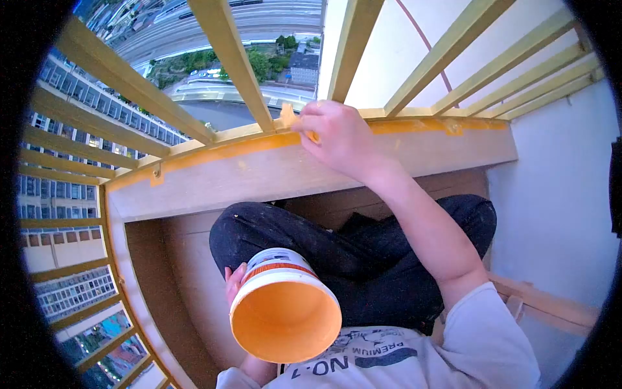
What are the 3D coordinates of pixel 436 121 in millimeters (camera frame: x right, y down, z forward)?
(267, -154, 394)

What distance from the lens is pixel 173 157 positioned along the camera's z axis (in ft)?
1.13

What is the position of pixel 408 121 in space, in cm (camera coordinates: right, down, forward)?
(18.7, -14.4, 38.6)

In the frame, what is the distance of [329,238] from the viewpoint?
1.286 ft

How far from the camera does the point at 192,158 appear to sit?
0.35m

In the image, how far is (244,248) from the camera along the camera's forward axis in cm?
27.5

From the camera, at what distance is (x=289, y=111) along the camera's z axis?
324 mm

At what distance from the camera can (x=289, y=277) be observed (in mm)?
175

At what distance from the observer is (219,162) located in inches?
14.31

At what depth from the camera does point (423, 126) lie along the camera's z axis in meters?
0.39

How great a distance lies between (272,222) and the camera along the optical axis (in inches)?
12.37
